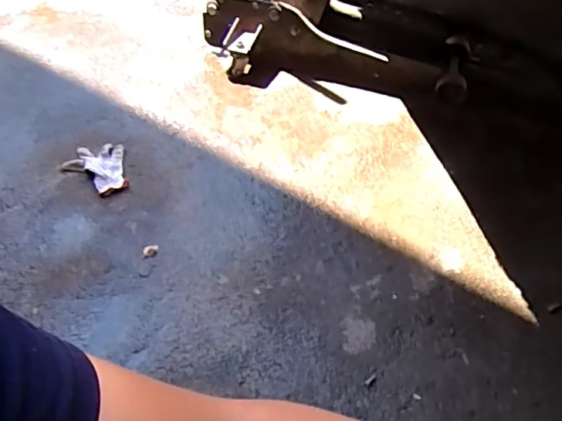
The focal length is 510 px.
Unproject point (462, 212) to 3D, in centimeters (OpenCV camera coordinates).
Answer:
(39.2, 0.4, 111.0)

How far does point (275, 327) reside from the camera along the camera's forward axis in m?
0.911

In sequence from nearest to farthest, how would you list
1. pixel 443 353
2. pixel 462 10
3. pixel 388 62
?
1. pixel 443 353
2. pixel 388 62
3. pixel 462 10

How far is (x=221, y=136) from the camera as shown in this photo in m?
1.281

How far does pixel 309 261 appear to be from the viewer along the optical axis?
1.006 meters

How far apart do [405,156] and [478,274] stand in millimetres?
348

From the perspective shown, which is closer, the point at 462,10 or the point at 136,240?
the point at 136,240

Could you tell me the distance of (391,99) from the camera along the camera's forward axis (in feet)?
4.448

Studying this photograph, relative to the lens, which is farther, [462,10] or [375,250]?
[462,10]

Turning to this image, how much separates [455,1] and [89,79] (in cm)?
129.6

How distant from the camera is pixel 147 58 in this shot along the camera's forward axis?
1536 mm

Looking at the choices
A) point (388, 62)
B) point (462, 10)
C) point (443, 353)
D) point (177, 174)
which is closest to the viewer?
point (443, 353)

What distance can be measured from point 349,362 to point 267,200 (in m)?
0.405

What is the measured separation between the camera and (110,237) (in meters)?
1.040

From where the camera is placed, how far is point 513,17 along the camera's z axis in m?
1.734

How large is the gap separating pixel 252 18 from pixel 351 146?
45.9 cm

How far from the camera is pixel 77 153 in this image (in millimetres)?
1210

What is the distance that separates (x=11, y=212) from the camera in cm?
109.2

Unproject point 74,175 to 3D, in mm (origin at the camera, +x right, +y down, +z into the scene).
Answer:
(-472, -80, 1174)

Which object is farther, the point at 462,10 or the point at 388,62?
the point at 462,10

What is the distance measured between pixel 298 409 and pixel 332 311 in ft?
1.927

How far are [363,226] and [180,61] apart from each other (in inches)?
32.91

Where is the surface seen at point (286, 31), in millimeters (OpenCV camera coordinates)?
(16, -483, 1380)
